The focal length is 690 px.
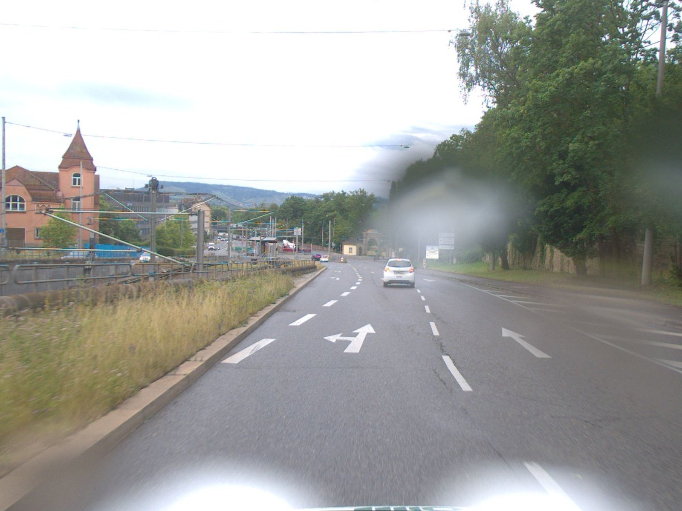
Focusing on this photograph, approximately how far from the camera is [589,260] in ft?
120

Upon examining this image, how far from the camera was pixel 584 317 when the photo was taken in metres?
19.1

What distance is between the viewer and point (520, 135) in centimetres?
3617

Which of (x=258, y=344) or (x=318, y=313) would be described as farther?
(x=318, y=313)

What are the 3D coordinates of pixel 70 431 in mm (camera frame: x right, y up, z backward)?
(-2002, -1245, -5222)

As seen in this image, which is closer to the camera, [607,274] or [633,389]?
[633,389]

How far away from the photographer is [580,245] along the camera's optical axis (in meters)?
36.0

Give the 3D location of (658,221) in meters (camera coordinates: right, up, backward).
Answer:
(11.99, 1.24, -25.43)

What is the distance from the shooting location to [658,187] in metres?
22.1

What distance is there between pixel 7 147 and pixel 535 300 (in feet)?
162

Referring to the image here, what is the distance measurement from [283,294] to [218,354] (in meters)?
13.6

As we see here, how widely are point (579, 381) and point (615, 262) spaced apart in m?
27.2

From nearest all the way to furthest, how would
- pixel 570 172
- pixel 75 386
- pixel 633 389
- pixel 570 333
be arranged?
pixel 75 386 < pixel 633 389 < pixel 570 333 < pixel 570 172

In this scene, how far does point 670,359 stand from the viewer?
35.9ft

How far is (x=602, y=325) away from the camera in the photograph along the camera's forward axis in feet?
54.9

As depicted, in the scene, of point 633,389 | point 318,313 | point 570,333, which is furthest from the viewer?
point 318,313

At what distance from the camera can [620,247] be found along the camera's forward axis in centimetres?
3390

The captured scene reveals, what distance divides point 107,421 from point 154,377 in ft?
6.17

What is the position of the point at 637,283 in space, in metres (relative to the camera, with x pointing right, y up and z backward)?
(13.33, -1.21, -30.31)

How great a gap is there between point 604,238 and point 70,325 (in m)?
32.7

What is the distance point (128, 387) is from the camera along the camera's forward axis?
6.88 meters

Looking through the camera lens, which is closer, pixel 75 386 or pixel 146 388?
pixel 75 386

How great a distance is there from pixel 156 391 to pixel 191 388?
0.88 m
